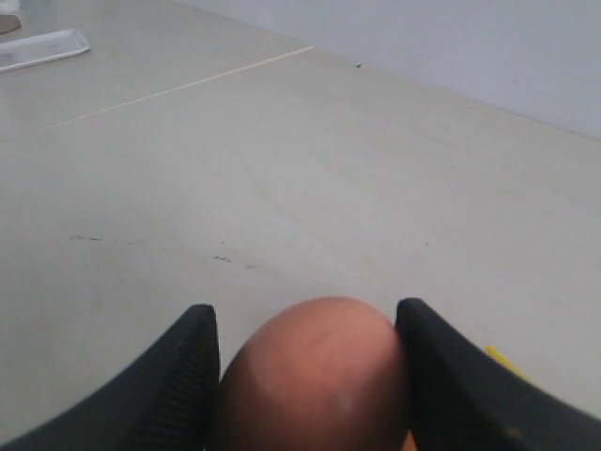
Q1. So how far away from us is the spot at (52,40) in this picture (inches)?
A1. The camera is 35.3 inches from the spot at (52,40).

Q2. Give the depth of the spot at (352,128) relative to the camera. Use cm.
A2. The depth is 50.2 centimeters.

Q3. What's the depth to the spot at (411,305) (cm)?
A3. 11.1 centimeters, roughly.

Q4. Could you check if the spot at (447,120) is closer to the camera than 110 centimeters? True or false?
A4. True

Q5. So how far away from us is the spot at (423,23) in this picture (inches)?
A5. Depth: 21.3 inches.

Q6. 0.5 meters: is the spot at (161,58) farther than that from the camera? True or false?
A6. True

